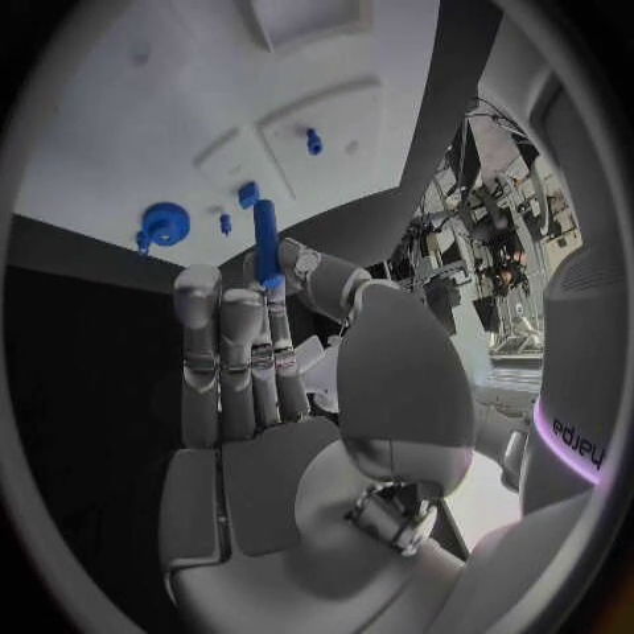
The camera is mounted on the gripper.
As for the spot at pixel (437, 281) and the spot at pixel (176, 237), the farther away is the spot at pixel (437, 281).
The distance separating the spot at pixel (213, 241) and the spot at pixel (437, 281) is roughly one hundred forty-four centimetres.
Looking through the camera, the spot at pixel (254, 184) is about sixteen centimetres away.
